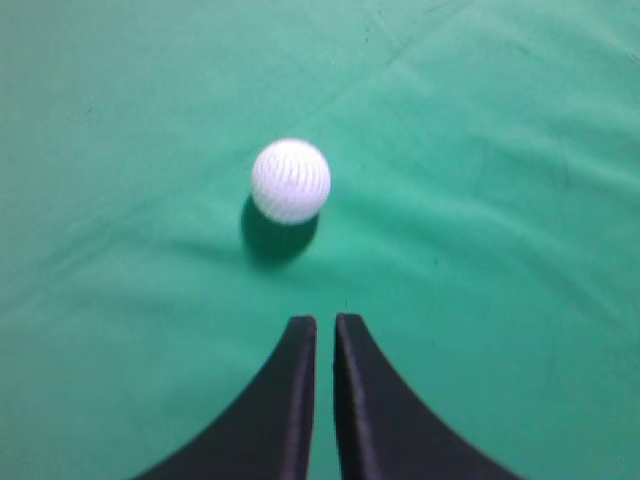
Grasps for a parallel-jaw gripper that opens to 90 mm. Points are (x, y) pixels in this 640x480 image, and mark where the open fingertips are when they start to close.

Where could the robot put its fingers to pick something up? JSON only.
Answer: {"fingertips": [[234, 190], [347, 188]]}

